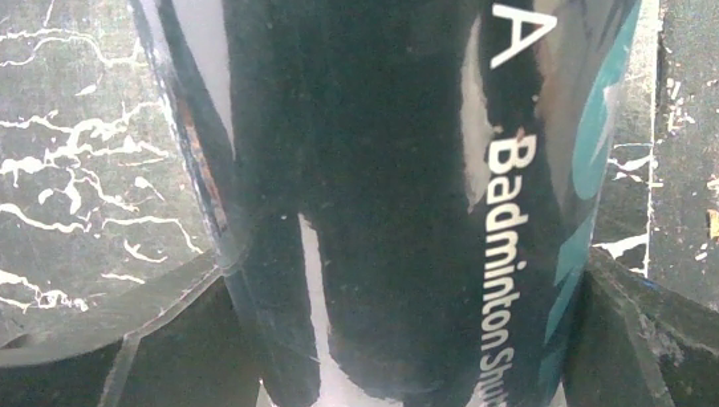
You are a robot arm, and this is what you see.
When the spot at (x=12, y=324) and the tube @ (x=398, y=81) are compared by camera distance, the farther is the spot at (x=12, y=324).
